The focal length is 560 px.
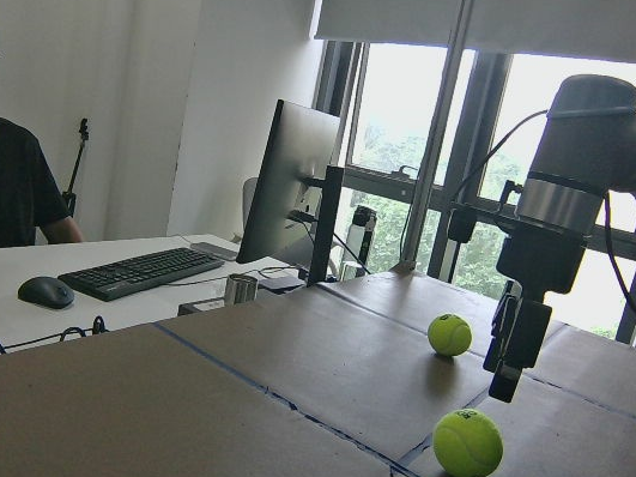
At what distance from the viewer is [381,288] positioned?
1210mm

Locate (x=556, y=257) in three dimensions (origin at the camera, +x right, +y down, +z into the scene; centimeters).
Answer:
(22.4, 1.7, 53.6)

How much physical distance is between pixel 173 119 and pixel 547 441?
2085 mm

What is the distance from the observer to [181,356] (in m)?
0.705

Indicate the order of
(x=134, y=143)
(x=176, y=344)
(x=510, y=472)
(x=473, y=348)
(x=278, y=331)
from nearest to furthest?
(x=510, y=472)
(x=176, y=344)
(x=278, y=331)
(x=473, y=348)
(x=134, y=143)

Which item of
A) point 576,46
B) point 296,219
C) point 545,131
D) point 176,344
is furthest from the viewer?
point 576,46

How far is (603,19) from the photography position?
222.5 centimetres

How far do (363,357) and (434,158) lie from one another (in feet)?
2.269

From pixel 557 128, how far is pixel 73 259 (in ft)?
3.664

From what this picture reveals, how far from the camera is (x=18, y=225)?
4.671 ft

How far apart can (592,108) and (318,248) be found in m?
0.799

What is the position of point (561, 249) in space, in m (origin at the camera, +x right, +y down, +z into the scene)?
(0.228, 0.011, 0.535)

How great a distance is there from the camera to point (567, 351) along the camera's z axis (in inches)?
40.87

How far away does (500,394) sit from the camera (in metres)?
0.545

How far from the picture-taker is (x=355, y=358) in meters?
0.810

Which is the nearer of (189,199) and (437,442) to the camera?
(437,442)

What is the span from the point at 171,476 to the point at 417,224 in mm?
1011

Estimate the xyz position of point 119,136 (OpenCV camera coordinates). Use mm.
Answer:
(-936, -482, 2576)

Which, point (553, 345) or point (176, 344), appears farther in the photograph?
point (553, 345)

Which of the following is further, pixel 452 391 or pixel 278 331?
pixel 278 331

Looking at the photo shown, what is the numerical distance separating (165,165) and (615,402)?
6.638ft

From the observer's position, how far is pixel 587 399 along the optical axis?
2.747ft

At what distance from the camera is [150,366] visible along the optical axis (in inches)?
26.09
